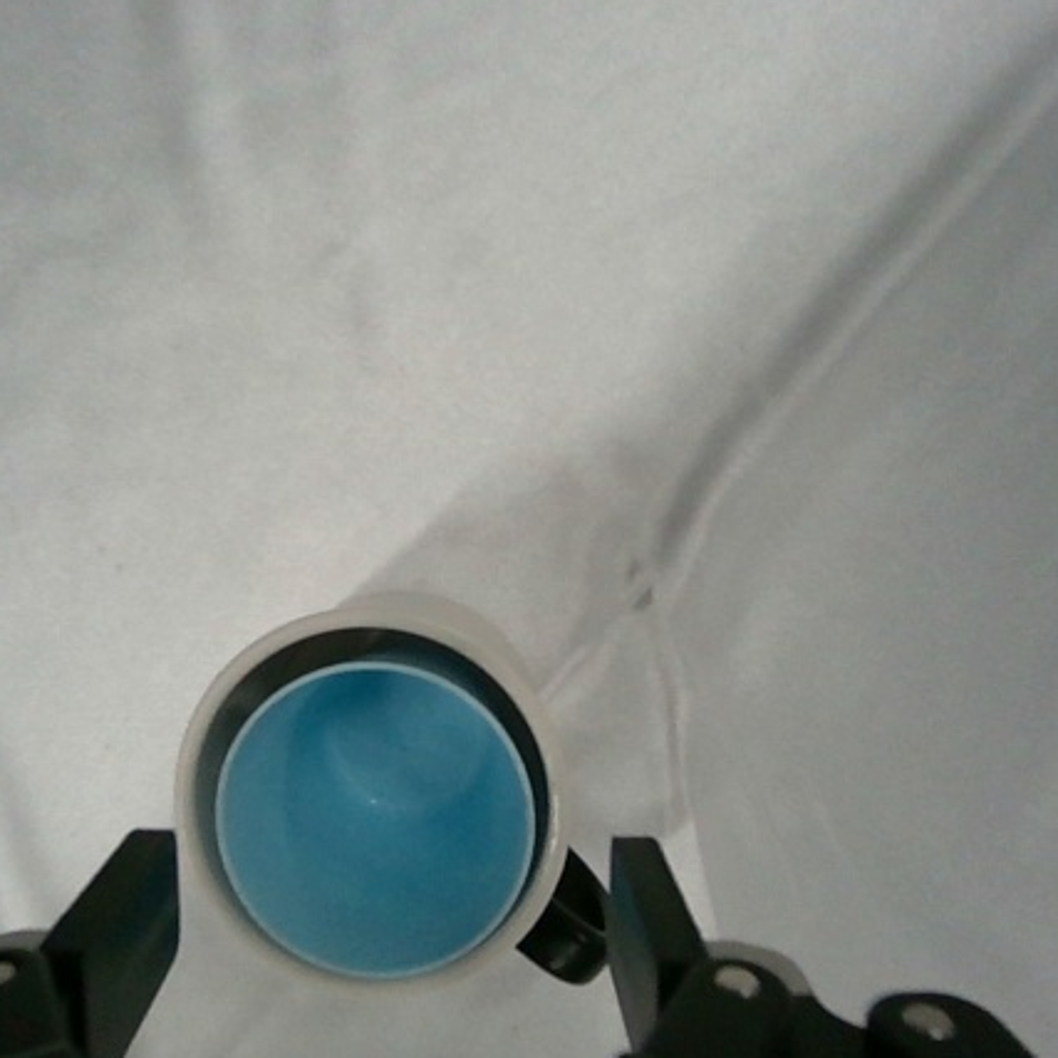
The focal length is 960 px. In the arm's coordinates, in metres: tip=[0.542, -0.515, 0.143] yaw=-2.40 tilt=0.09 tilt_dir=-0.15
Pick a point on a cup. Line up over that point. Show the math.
Cup: at (372, 821)
Spot straight below the gripper: (443, 739)
Error right in the image ≈ -0.019 m
Error up in the image ≈ -0.021 m
Image right, in the arm's axes = (cos(yaw), sin(yaw)) = (cos(-2.40), sin(-2.40)) = (-0.737, -0.675)
Image up, in the arm's axes = (-sin(yaw), cos(yaw)) = (0.675, -0.737)
Move = error right * image right + error up * image up = -0.019 * (-0.737, -0.675) + (-0.021) * (0.675, -0.737) = (0.000, 0.028) m
Target = tip + move = (0.542, -0.515) + (0.000, 0.028) = (0.542, -0.487) m
Length of the move = sqrt(0.000^2 + 0.028^2) = 0.028 m
Lined up before moving (within 0.02 m)? 0.028 >= 0.02, so no
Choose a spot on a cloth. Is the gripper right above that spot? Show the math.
Cloth: at (724, 308)
Spot straight below the gripper: (443, 739)
Error right in the image ≈ 0.089 m
Error up in the image ≈ 0.128 m
Image right, in the arm's axes = (cos(yaw), sin(yaw)) = (cos(-2.40), sin(-2.40)) = (-0.737, -0.675)
Image up, in the arm's axes = (-sin(yaw), cos(yaw)) = (0.675, -0.737)
Move = error right * image right + error up * image up = 0.089 * (-0.737, -0.675) + 0.128 * (0.675, -0.737) = (0.021, -0.154) m
Target = tip + move = (0.542, -0.515) + (0.021, -0.154) = (0.563, -0.669) m
Length of the move = sqrt(0.021^2 + (-0.154)^2) = 0.155 m
Lined up (within 0.02 m)? 0.155 >= 0.02, so no
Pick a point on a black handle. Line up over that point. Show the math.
Black handle: at (563, 945)
Spot straight below the gripper: (443, 739)
Error right in the image ≈ 0.034 m
Error up in the image ≈ -0.052 m
Image right, in the arm's axes = (cos(yaw), sin(yaw)) = (cos(-2.40), sin(-2.40)) = (-0.737, -0.675)
Image up, in the arm's axes = (-sin(yaw), cos(yaw)) = (0.675, -0.737)
Move = error right * image right + error up * image up = 0.034 * (-0.737, -0.675) + (-0.052) * (0.675, -0.737) = (-0.060, 0.015) m
Target = tip + move = (0.542, -0.515) + (-0.060, 0.015) = (0.482, -0.500) m
Length of the move = sqrt((-0.060)^2 + 0.015^2) = 0.062 m
Lined up before moving (within 0.02 m)? 0.062 >= 0.02, so no
